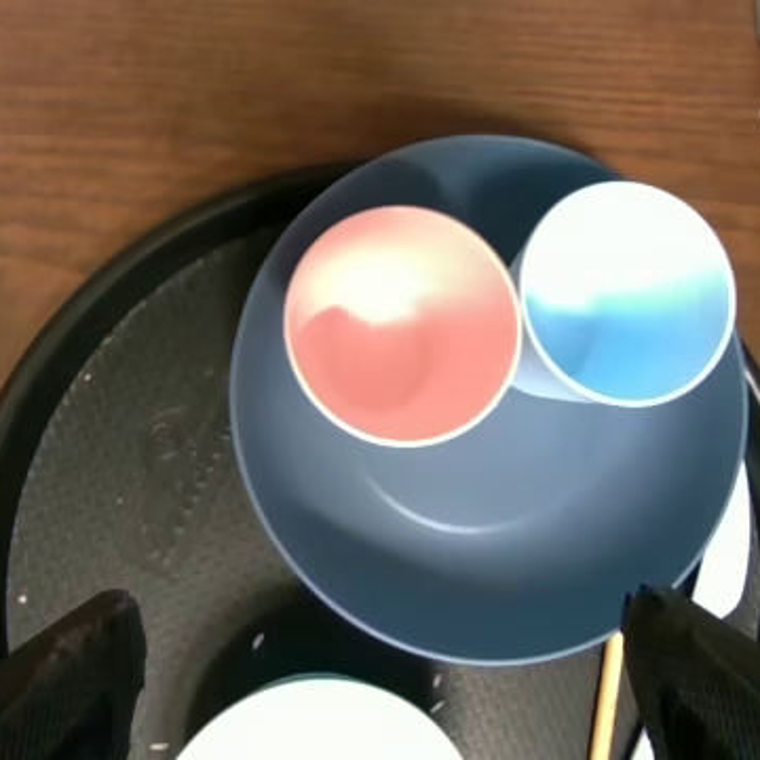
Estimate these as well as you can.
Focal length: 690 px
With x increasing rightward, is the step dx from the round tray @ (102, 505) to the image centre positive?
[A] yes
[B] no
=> [A]
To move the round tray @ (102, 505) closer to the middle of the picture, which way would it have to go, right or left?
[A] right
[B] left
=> [A]
